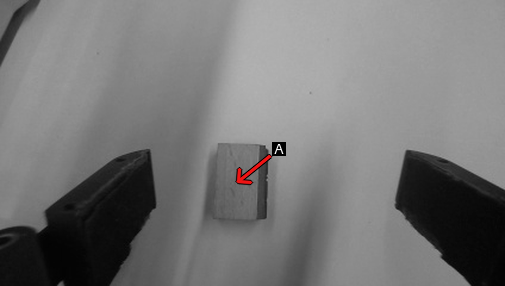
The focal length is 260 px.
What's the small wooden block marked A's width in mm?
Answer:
Roughly 26 mm
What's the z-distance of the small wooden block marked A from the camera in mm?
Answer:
Roughly 123 mm
